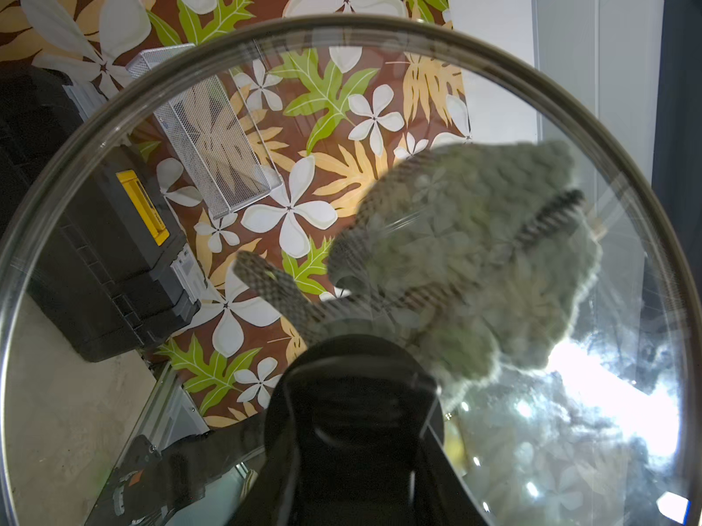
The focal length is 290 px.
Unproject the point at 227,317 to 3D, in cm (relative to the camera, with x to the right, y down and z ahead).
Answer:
(-30.7, 12.6, 75.0)

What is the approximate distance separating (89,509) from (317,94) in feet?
2.556

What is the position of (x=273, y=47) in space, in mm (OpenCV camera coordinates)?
(-33, -86, 126)

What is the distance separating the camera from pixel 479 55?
0.393 ft

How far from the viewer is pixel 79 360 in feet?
1.663

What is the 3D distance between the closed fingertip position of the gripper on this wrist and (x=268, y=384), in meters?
0.804

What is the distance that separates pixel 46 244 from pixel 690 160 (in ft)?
7.543

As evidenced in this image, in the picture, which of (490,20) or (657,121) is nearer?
(490,20)

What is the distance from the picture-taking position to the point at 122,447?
1.725 ft

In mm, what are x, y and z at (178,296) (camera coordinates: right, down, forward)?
(-302, 56, 531)

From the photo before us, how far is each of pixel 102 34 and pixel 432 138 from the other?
712mm

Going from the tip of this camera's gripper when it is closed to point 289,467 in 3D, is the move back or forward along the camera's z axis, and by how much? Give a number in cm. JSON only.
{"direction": "back", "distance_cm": 2.3}

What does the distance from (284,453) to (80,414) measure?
0.588 meters

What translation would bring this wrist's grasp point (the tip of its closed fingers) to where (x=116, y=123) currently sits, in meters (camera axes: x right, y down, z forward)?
(-0.099, -0.103, 0.028)

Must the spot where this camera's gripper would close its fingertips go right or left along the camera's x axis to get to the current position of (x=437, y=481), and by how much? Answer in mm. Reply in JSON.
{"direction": "right", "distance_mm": 18}

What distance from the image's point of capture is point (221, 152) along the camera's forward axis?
0.651 meters

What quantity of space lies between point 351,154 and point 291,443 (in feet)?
2.299

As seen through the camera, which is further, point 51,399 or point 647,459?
point 51,399

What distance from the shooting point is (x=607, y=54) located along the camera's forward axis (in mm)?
1312

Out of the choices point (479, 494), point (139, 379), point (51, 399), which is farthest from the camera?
point (139, 379)

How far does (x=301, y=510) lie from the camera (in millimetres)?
73

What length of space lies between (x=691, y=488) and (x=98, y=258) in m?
0.643

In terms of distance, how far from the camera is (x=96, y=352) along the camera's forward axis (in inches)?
20.29

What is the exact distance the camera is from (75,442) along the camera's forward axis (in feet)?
1.469

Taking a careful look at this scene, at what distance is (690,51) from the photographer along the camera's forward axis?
124.8cm

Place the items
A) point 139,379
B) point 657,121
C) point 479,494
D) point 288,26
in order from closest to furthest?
1. point 288,26
2. point 479,494
3. point 139,379
4. point 657,121

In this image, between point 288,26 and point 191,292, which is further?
point 191,292
